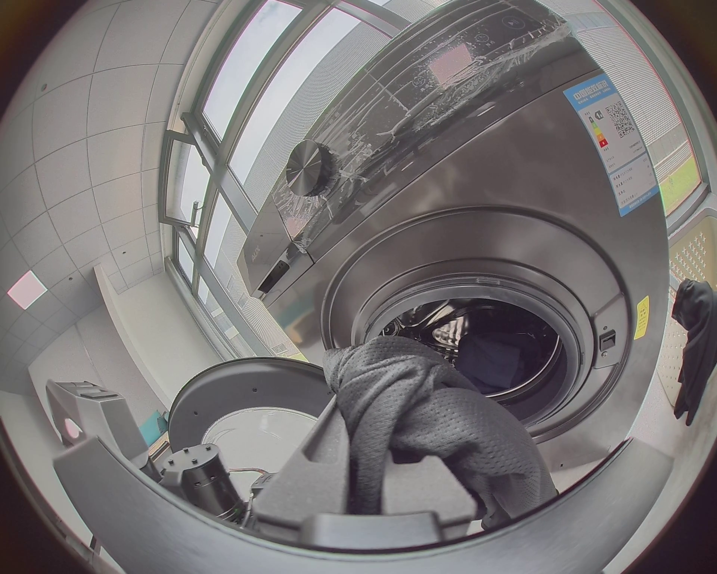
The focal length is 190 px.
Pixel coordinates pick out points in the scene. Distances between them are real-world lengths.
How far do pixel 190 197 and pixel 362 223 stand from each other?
104.89 inches

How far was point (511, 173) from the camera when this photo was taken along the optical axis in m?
0.11

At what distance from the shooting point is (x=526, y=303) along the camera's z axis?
152 millimetres

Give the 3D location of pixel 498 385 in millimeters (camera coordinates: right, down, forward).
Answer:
(285, 201, 317)

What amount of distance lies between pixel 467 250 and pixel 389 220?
7.9cm

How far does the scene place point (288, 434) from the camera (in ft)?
0.86

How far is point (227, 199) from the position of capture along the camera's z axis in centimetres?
124.5

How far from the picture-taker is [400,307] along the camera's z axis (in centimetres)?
22.5

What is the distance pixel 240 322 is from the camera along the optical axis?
227.2 cm

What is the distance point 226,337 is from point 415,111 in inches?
152.43

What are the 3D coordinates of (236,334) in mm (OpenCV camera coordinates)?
(-1976, 770, 2758)

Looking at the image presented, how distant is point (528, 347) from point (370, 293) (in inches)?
13.56

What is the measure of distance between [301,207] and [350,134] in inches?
3.82

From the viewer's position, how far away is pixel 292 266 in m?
0.27

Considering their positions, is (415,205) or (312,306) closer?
(415,205)

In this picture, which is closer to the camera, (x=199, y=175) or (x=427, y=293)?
(x=427, y=293)

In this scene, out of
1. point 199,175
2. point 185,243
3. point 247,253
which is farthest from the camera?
point 185,243

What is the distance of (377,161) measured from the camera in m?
0.15

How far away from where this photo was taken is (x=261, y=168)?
46.07 inches

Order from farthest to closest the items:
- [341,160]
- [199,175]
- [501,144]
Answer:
[199,175] > [341,160] > [501,144]

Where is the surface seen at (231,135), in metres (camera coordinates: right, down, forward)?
(-0.991, -1.172, 1.093)

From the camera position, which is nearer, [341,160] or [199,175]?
[341,160]

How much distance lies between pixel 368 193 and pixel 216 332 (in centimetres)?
383.8
